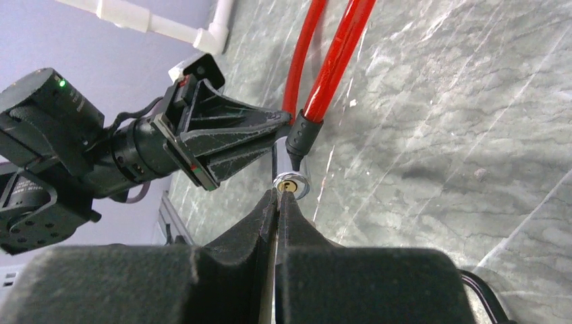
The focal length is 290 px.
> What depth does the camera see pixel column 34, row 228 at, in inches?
10.0 inches.
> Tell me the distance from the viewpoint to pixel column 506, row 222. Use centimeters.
14.0 centimeters.
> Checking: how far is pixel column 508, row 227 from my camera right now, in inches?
5.5 inches.
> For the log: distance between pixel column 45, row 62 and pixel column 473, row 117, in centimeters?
68.7 centimeters.
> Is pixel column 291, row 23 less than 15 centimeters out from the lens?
No.
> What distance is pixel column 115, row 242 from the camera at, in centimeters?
67.3 centimeters.
